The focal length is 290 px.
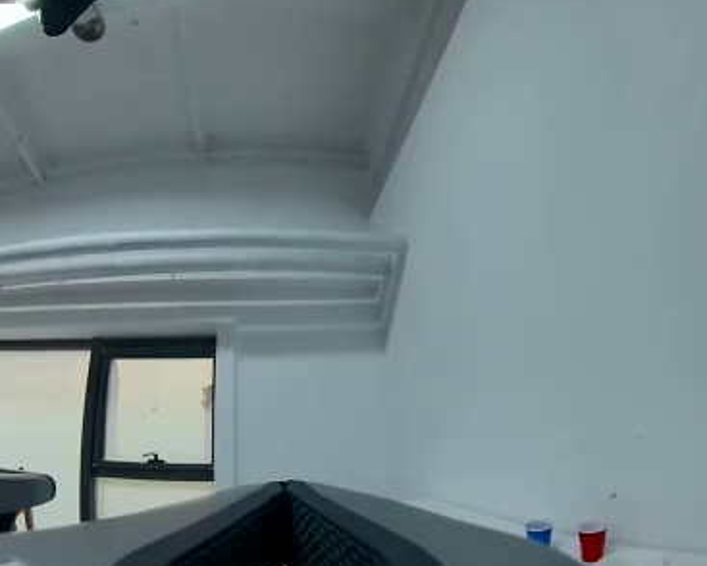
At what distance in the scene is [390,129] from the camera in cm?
210.3

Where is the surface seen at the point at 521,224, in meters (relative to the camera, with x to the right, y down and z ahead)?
(0.527, -0.194, 0.894)

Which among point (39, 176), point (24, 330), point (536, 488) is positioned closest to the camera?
point (536, 488)

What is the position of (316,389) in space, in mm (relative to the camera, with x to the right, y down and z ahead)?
(-203, 626, 1613)

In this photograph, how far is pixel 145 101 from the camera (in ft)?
5.574

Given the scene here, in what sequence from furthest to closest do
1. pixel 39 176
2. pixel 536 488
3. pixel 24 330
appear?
pixel 39 176 → pixel 24 330 → pixel 536 488

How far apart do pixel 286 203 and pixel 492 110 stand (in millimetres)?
1499

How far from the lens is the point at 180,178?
2000 millimetres

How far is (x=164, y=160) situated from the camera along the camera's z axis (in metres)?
2.051

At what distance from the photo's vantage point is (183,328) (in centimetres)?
162.7

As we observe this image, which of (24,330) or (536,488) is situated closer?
(536,488)

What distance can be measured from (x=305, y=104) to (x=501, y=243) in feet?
6.221

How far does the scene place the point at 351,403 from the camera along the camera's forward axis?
5.335 feet

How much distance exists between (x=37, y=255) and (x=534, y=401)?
2320mm

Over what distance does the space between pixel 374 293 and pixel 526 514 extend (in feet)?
5.066

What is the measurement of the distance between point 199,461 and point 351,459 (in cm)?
97.8

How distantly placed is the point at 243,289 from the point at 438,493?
62.93 inches

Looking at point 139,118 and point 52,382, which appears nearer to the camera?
point 52,382

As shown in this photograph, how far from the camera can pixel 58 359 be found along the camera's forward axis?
55.08 inches

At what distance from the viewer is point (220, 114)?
200.0 centimetres

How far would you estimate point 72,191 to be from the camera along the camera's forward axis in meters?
1.701

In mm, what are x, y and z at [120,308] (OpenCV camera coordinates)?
(-1481, 116, 1480)
